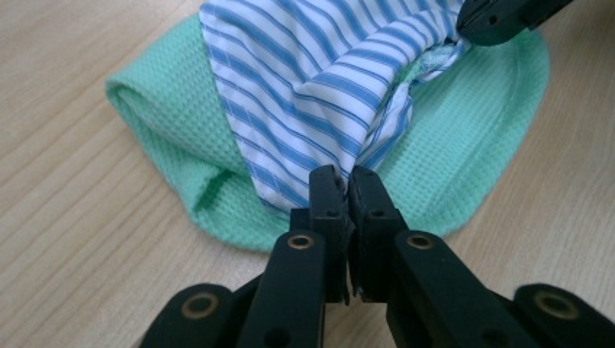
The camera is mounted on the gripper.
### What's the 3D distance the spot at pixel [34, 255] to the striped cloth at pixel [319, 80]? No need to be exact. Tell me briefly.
roughly 0.12 m

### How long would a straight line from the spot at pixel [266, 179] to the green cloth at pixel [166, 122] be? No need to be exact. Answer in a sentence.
It's about 0.04 m.

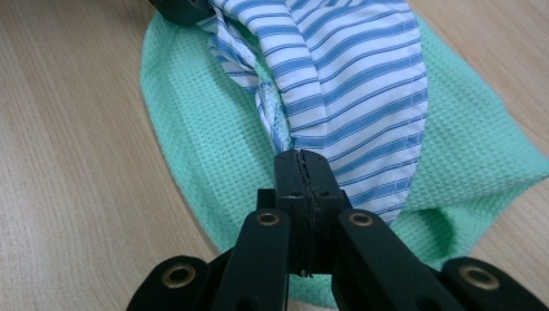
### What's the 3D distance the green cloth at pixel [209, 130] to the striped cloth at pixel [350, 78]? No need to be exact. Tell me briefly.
roughly 0.07 m

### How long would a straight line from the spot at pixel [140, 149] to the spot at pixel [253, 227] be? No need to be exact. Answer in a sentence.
It's about 0.08 m.

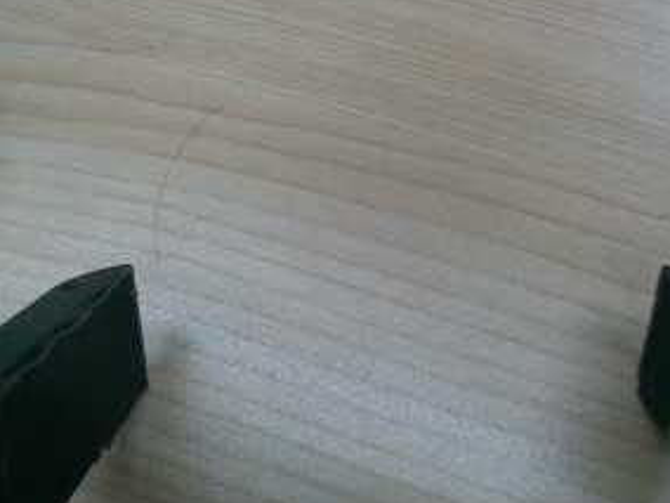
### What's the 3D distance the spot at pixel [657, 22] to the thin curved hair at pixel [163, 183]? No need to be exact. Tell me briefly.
roughly 0.13 m

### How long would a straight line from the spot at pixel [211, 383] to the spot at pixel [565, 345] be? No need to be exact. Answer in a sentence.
It's about 0.07 m.

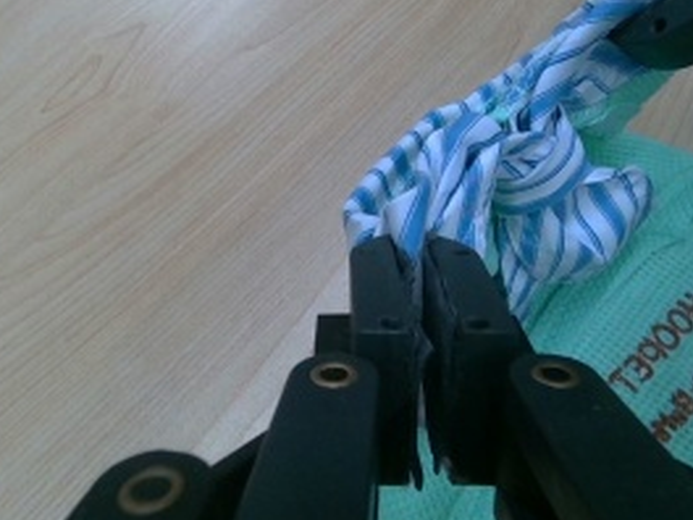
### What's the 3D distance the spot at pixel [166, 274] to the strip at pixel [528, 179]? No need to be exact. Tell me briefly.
roughly 0.15 m

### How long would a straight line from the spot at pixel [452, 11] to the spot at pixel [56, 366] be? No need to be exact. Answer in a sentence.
It's about 0.22 m.

